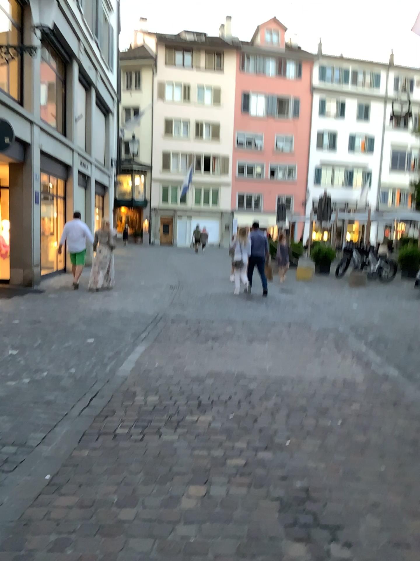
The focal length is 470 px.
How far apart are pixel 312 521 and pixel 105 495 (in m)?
1.06

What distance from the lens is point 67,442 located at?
3092mm

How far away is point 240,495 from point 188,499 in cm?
28

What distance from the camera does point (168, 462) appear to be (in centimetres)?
280

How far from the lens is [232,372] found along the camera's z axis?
454 cm

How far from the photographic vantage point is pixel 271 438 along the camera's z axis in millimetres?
3111

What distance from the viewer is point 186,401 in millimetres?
3834

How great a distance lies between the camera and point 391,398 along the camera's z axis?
3.80m

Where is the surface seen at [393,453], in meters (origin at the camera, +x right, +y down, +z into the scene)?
(1.20, 1.16, 3.04)

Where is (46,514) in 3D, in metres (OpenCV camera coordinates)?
(-0.79, 1.17, 2.27)

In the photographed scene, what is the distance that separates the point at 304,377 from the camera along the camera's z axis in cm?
431

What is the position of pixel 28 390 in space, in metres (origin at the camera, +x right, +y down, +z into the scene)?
(-1.56, 1.00, 4.03)

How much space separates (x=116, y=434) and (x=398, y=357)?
2.95 metres

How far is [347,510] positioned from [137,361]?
3.04 m

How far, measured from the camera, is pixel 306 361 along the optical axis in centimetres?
478

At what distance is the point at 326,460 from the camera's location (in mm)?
2836
